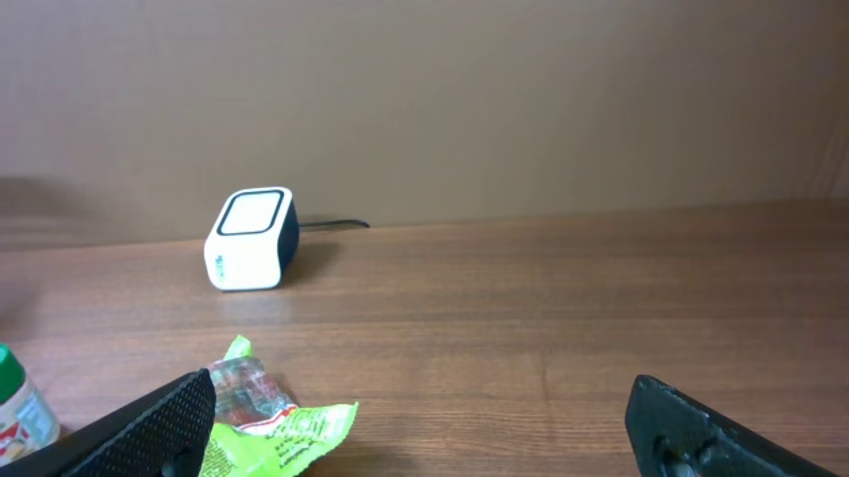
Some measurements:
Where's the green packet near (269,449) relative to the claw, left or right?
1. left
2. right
1. left
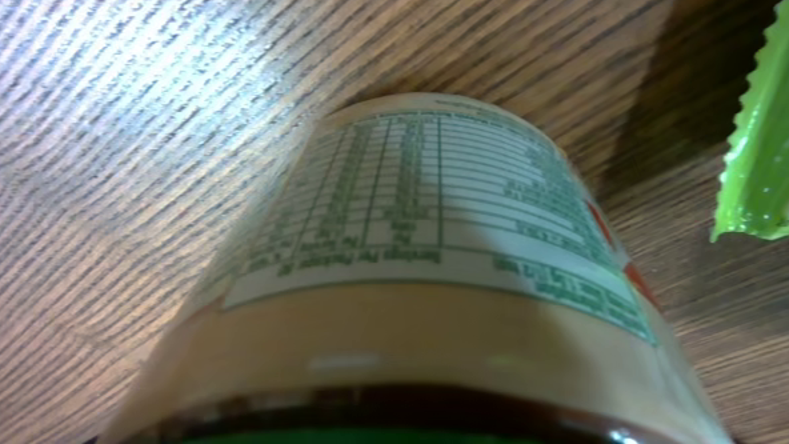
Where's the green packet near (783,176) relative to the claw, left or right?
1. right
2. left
1. right
